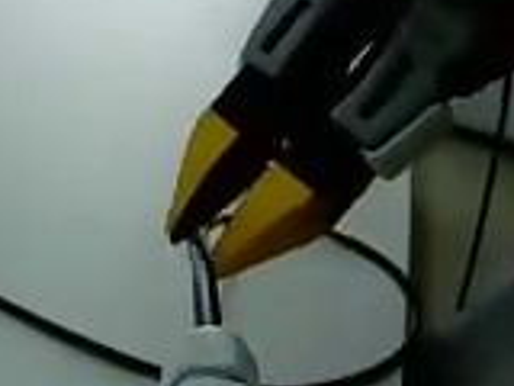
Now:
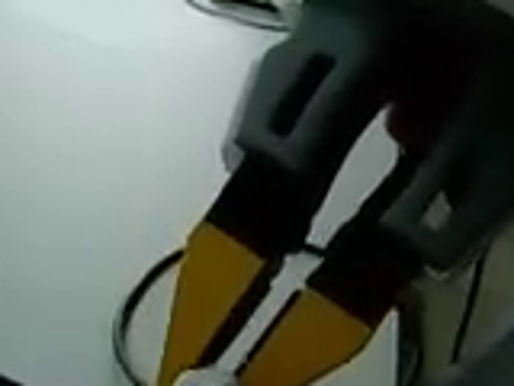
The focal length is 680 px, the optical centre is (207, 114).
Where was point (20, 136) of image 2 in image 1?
[37, 71]
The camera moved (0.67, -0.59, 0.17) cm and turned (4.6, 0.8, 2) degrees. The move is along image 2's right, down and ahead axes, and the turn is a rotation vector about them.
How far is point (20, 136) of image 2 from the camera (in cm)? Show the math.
In image 1: (37, 71)
Lens distortion: small
Corrected for the turn = (37, 71) rotated by (-4.6, -0.8, -2) degrees = (27, 132)
Shift in x = 27 - 20 = 7 px, too small to triangulate
Estimated depth ~ 61.5 cm
